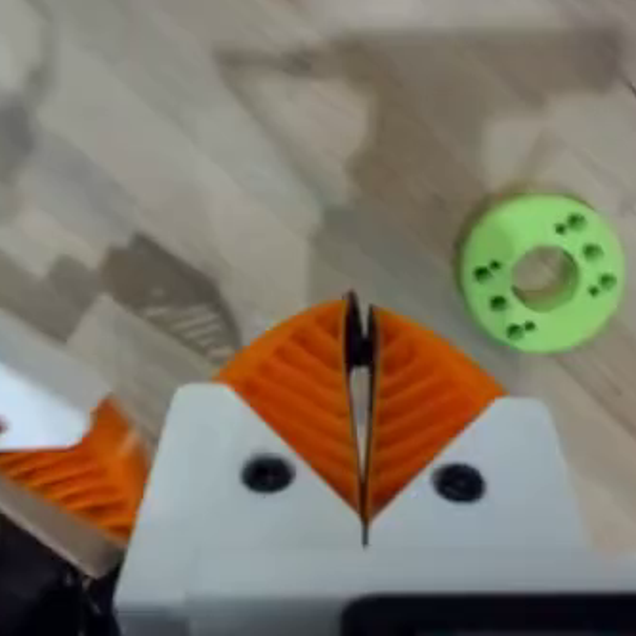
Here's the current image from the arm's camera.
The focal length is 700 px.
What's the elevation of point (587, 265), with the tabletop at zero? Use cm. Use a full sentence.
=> Point (587, 265) is 2.1 cm above the tabletop.
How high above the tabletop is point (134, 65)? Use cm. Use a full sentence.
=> Relative to the tabletop, the height of point (134, 65) is 0.0 cm.
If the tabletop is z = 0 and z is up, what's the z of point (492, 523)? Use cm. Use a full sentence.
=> Point (492, 523) is 31.9 cm above the tabletop.
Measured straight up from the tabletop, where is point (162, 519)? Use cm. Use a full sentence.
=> Point (162, 519) is 31.7 cm above the tabletop.
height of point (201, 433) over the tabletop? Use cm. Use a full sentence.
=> Point (201, 433) is 30.2 cm above the tabletop.
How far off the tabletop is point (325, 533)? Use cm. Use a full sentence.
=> Relative to the tabletop, the height of point (325, 533) is 31.9 cm.
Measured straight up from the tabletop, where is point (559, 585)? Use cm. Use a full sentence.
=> Point (559, 585) is 33.1 cm above the tabletop.
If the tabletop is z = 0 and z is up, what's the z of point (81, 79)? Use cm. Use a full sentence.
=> Measured up from the tabletop, point (81, 79) is at 0.0 cm.
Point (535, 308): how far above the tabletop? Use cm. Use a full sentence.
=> Measured up from the tabletop, point (535, 308) is at 1.9 cm.
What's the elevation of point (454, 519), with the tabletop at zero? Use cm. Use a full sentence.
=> Relative to the tabletop, the height of point (454, 519) is 31.8 cm.
